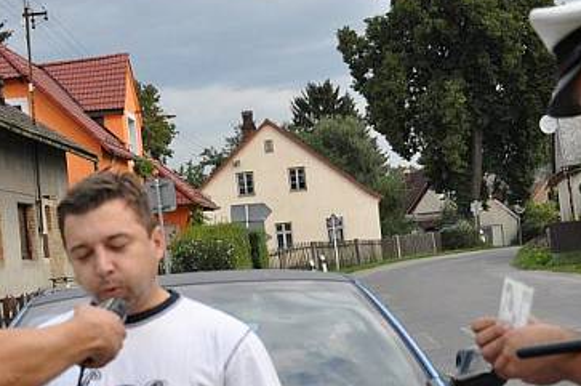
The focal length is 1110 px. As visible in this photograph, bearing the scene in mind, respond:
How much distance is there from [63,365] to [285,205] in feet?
215

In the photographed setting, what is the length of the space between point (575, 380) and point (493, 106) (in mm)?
54984

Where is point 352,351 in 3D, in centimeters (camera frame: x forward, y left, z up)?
(475, -27, -68)

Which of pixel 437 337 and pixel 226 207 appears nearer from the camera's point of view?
pixel 437 337

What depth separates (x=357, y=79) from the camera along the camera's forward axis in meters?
58.2

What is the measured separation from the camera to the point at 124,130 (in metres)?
43.3

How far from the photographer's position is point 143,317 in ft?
8.65

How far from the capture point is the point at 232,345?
2.62 m

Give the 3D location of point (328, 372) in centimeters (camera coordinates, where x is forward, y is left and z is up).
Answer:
(462, -16, -75)

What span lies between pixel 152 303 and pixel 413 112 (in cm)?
5411

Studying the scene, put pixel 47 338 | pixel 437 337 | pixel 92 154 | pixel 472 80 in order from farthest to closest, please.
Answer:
pixel 472 80 > pixel 92 154 > pixel 437 337 > pixel 47 338

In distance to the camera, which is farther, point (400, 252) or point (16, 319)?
point (400, 252)

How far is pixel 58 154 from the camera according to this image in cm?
3181

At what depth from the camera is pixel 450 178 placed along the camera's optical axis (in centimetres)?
5667

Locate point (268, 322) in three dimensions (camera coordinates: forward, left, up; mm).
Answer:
(4914, 100, -575)

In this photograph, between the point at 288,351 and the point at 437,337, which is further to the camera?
the point at 437,337

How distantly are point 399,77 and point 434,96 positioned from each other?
2082 mm

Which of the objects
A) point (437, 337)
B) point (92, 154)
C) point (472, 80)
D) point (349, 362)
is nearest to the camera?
point (349, 362)

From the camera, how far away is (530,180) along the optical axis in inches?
2336

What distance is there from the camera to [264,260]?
41325 mm

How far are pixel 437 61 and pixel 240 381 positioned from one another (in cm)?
5430

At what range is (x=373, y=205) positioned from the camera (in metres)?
68.2

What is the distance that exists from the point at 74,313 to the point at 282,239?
66009 mm
